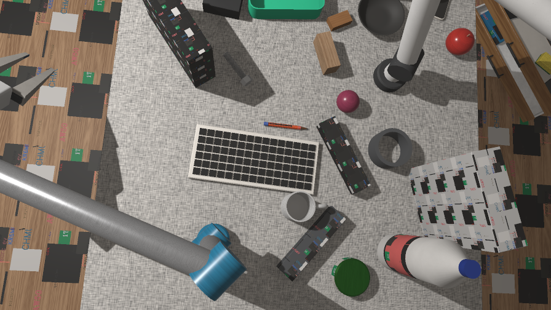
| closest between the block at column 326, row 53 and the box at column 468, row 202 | the box |
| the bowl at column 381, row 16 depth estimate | 103.3 cm |
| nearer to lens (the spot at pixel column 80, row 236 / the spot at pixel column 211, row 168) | the spot at pixel column 211, row 168 |
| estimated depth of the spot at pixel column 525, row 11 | 58.6 cm |
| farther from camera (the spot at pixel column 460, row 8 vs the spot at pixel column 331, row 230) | the spot at pixel column 460, row 8 |
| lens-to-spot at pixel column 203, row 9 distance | 97.1 cm |
